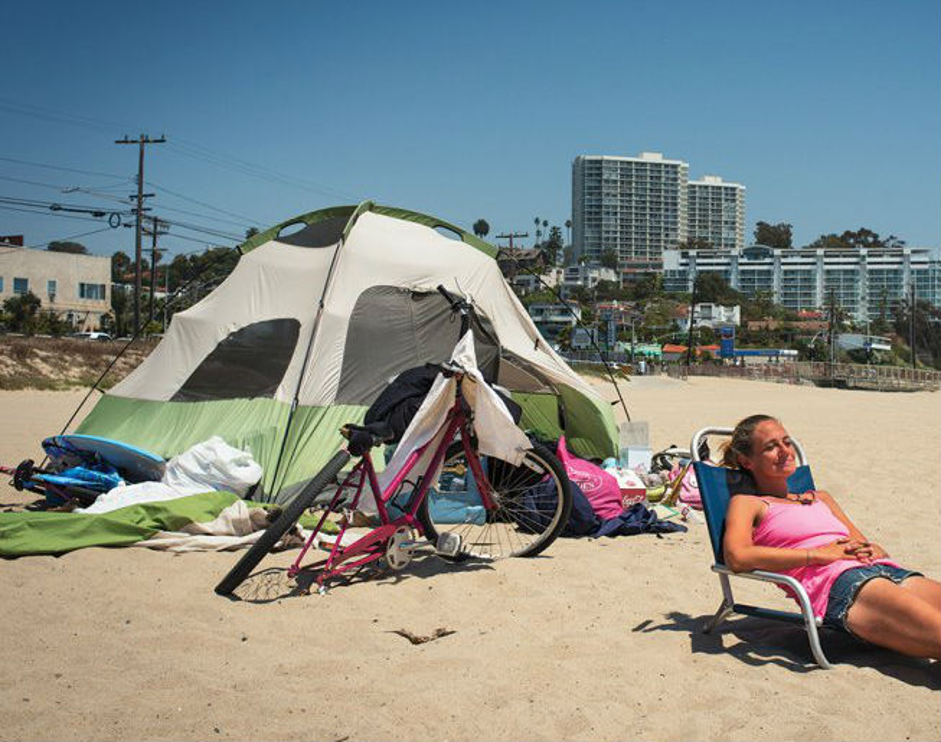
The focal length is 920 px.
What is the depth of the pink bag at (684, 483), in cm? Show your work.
Endpoints: (678, 463), (689, 507)
Physical span ≈ 36.4 cm
Span in the image = √((689 - 678)² + (507 - 463)²) = 45 px
Depth = focal length · physical span / span in the image = 920 · 36.4 / 45 = 744.2 cm
